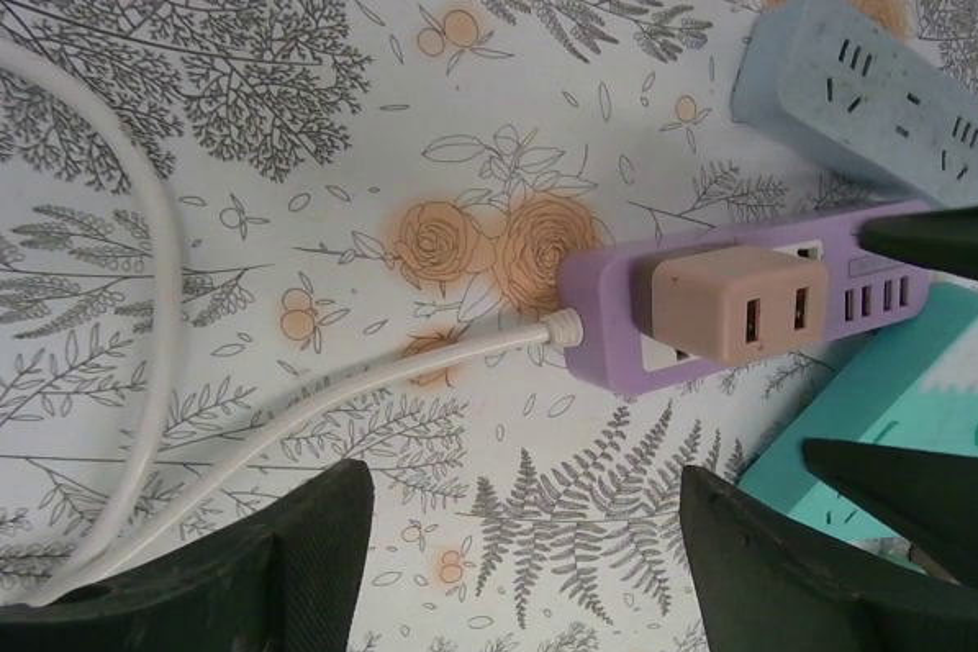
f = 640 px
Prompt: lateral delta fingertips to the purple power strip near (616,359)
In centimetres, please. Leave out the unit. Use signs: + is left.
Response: -3.1

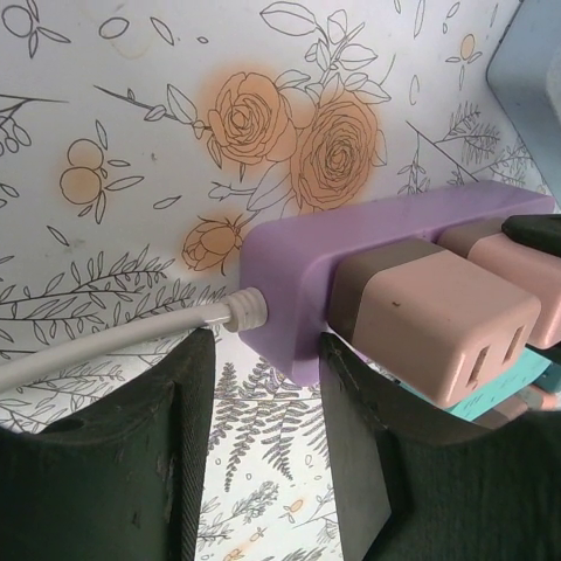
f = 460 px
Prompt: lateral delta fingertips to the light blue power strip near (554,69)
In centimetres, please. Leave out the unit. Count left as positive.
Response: -11.4

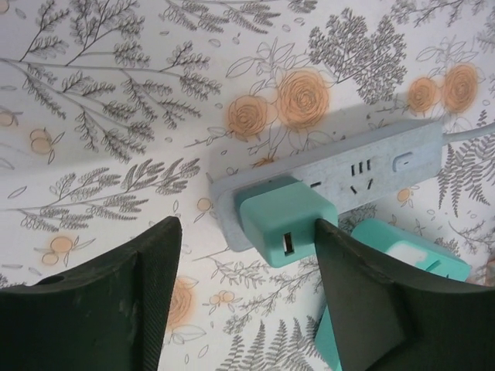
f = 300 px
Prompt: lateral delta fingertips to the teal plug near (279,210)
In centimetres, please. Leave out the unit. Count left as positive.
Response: -1.6

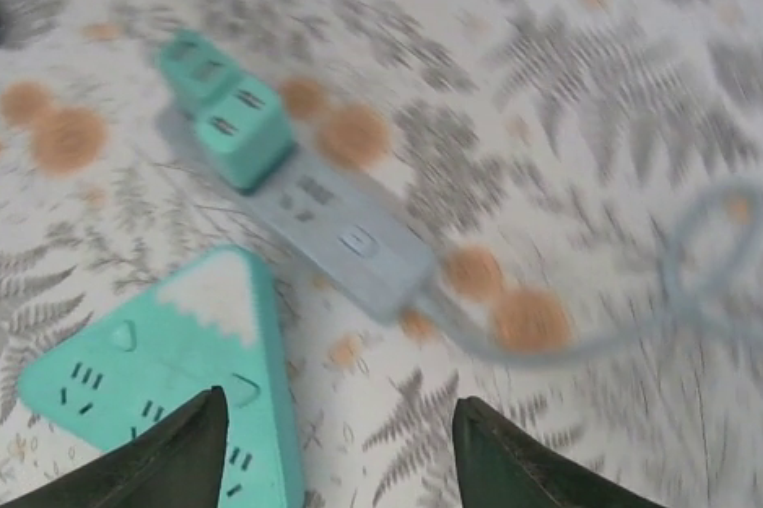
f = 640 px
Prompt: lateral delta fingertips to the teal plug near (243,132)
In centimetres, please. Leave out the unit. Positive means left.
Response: +4.7

